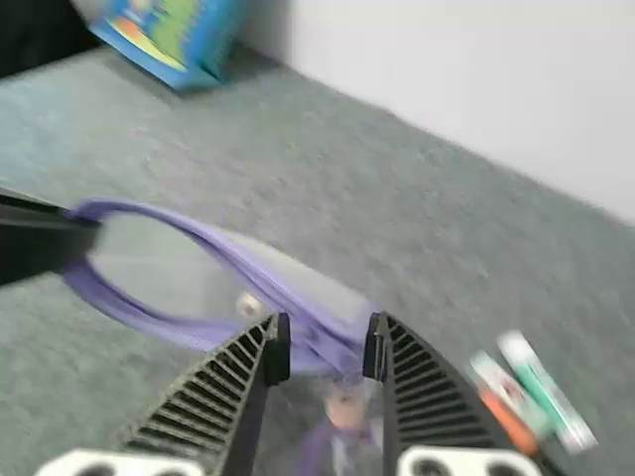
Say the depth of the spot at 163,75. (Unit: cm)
That's 59.8 centimeters.

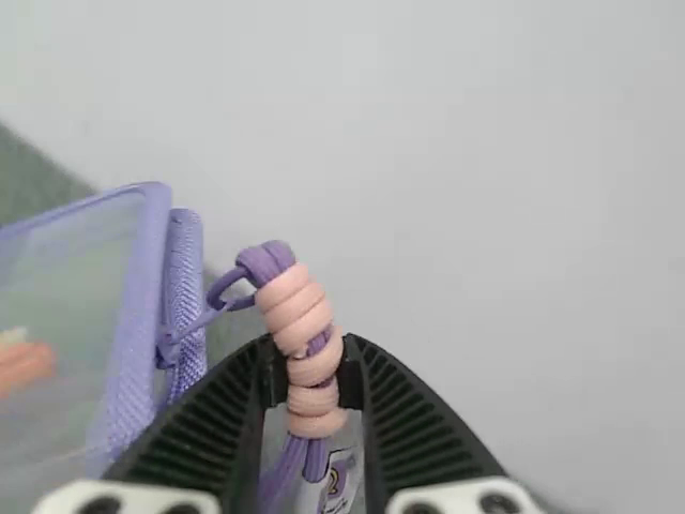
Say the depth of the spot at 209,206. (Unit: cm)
That's 37.7 centimeters.

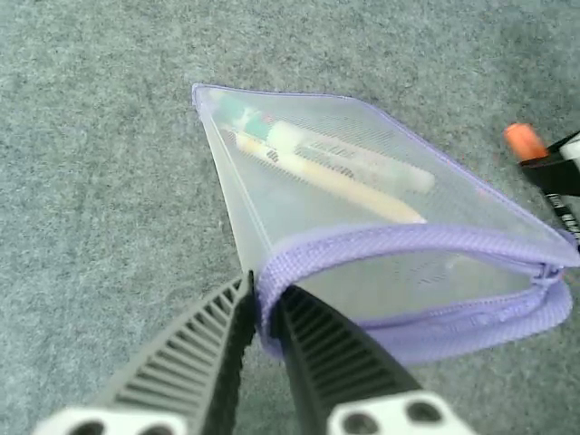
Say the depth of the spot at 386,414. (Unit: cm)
That's 7.4 centimeters.

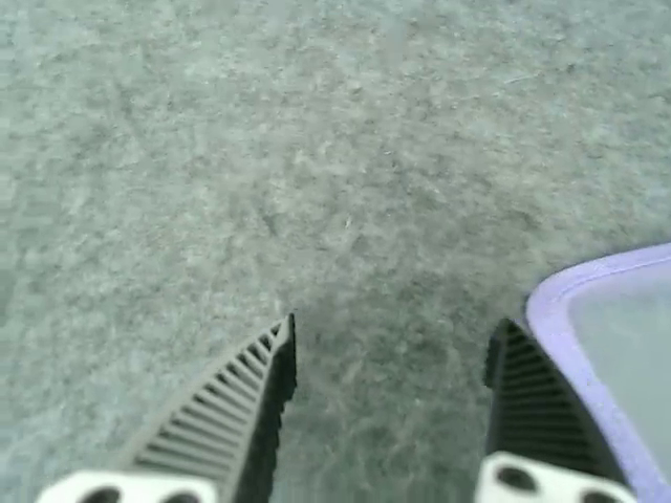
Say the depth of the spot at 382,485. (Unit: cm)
That's 14.6 centimeters.

